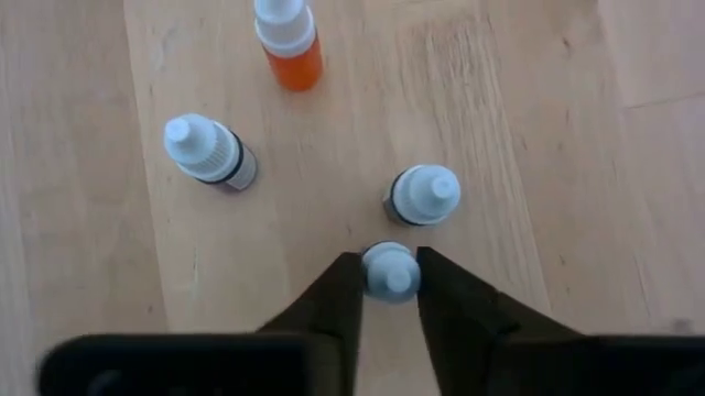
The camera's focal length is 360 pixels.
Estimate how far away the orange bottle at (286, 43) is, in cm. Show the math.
True size ≈ 1.6 cm
Endpoints: (265, 49), (316, 36)
Size in the image = √((316 − 265)² + (49 − 36)²) = 53 px
Distance = focal length × true size ÷ size in the image = 360 × 1.6 ÷ 53 = 10.9 cm
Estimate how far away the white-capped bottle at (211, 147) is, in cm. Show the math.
True size ≈ 1.6 cm
Endpoints: (197, 178), (222, 125)
Size in the image = √((222 − 197)² + (178 − 125)²) = 59 px
Distance = focal length × true size ÷ size in the image = 360 × 1.6 ÷ 59 = 9.8 cm
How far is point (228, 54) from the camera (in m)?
0.14
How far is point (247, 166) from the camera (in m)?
0.12
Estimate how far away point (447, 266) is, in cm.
9.0
